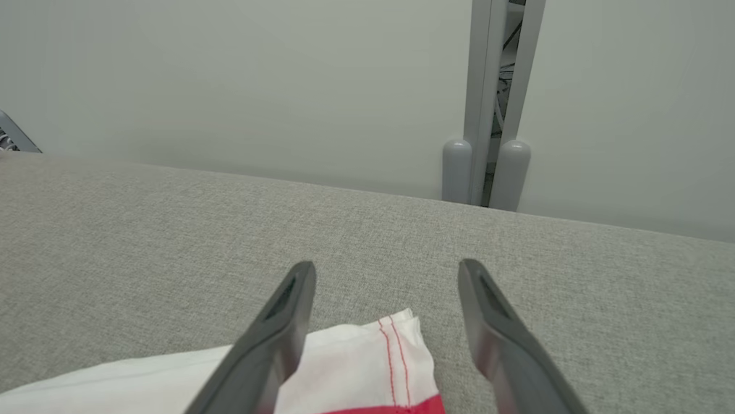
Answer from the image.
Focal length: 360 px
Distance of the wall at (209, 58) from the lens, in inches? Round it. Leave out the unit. 18
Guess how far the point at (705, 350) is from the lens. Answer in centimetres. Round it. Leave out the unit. 16
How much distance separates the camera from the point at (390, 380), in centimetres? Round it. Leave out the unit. 15
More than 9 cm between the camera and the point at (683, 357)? yes
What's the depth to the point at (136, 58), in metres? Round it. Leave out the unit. 0.49
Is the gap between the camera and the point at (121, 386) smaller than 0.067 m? no
